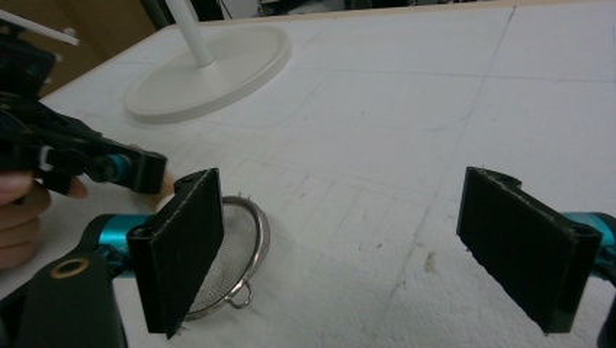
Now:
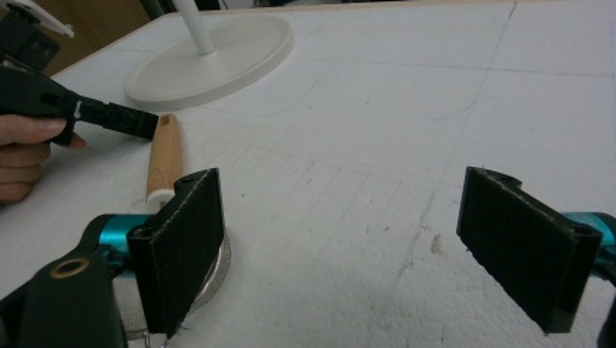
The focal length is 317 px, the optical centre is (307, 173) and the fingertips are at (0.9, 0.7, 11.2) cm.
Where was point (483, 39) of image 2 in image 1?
[481, 46]
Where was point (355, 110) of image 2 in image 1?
[350, 121]
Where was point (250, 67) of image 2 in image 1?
[247, 78]
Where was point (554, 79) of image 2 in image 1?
[553, 85]
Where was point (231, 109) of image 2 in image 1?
[228, 121]
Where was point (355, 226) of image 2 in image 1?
[347, 243]
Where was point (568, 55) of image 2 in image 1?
[568, 61]
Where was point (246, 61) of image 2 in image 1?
[243, 72]
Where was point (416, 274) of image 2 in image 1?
[408, 295]
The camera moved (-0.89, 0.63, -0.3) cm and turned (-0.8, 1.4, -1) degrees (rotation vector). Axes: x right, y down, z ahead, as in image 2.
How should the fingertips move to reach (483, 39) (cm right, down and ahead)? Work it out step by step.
Match in image 1: (481, 46)
Lens distortion: small
With the camera's turn undone = (481, 46) rotated by (0.8, -1.4, 1) degrees = (474, 46)
Disparity in x = 474 - 483 = -9 px, too small to triangulate
Depth by eye ~ 27.3 cm
Right of the camera ~ 15.3 cm
Down from the camera ~ -11.7 cm
From the fingertips = (right, down, depth) - fingertips = (15.3, -11.7, 27.3) - (0.9, 0.7, 11.2) = (14.4, -12.4, 16.1) cm
Between the fingers? no
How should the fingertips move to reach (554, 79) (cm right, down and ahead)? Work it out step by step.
Match in image 1: (553, 85)
Lens distortion: small, but the shift is too small to rely on once the turn is undone
Depth by eye ~ 21.4 cm
Right of the camera ~ 16.8 cm
Down from the camera ~ -6.5 cm
From the fingertips = (right, down, depth) - fingertips = (16.8, -6.5, 21.4) - (0.9, 0.7, 11.2) = (15.9, -7.2, 10.2) cm
Between the fingers? no
